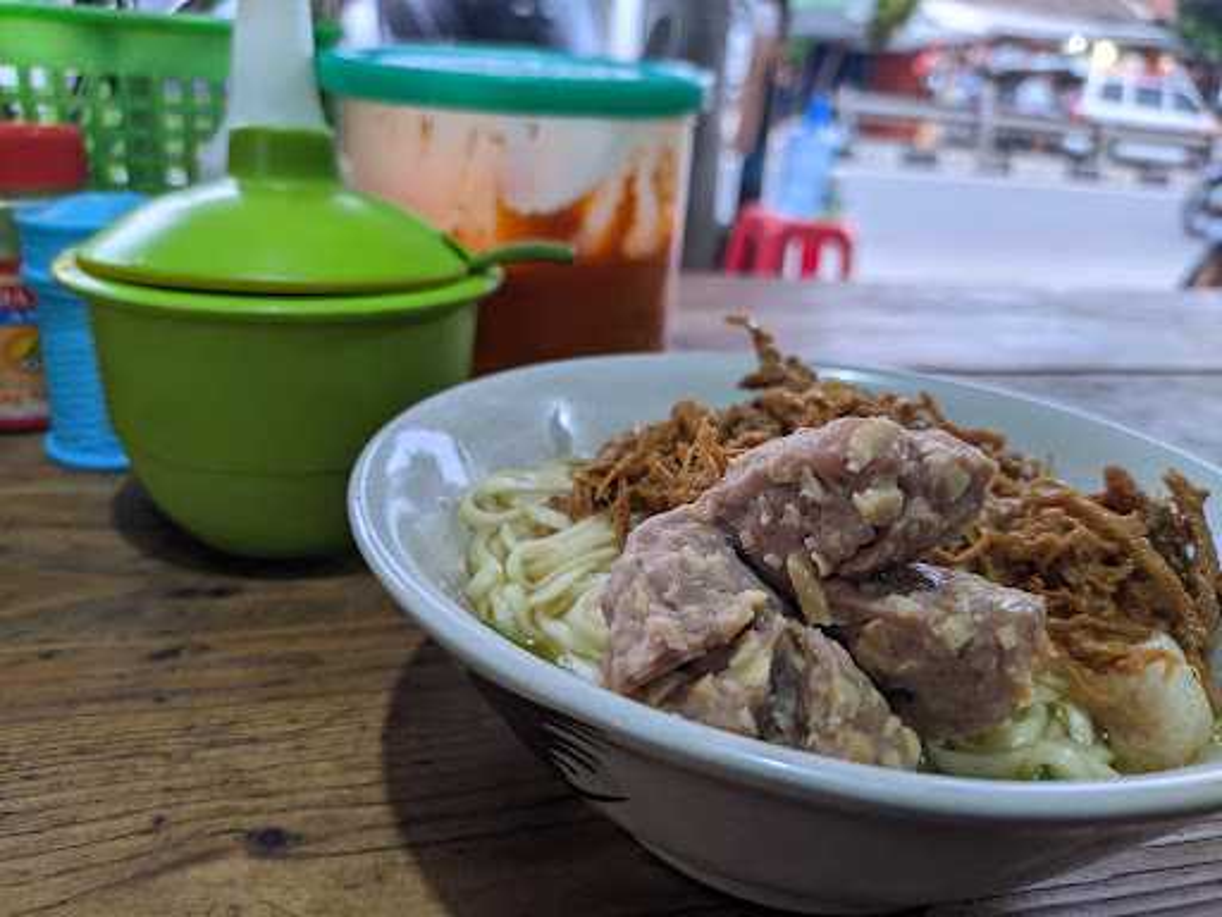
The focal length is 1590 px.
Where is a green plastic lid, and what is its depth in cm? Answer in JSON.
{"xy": [275, 232], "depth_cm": 41.1}
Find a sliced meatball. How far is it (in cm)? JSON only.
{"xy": [848, 497], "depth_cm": 31.9}
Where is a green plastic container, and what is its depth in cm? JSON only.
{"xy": [270, 337], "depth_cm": 40.4}
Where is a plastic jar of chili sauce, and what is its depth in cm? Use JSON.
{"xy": [531, 180], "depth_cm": 51.0}
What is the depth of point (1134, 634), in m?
0.367
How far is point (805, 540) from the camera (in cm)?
32.3
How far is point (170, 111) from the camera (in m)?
0.549
